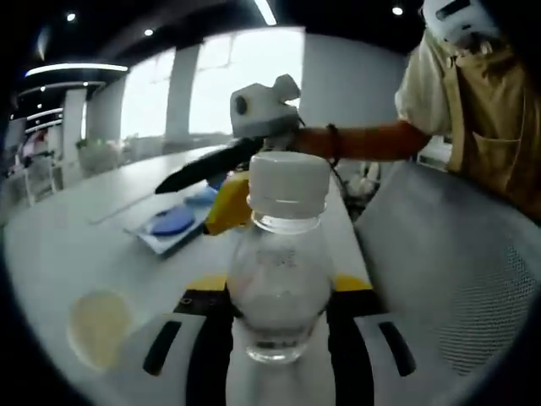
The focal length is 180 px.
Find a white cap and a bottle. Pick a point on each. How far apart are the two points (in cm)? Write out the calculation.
White cap: pixel (288, 181), depth ≈ 6.7 cm
Bottle: pixel (281, 274), depth ≈ 7.1 cm
Gap in the image plane ≈ 3.9 cm
Depth gap = 7.1 − 6.7 = 0.4 cm
Straight-line distance = √(gap in the image plane² + depth gap²) = √(3.9² + 0.4²) = 3.9 cm
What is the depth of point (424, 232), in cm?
17.7
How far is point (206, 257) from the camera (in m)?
0.252
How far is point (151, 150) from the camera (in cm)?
207.6
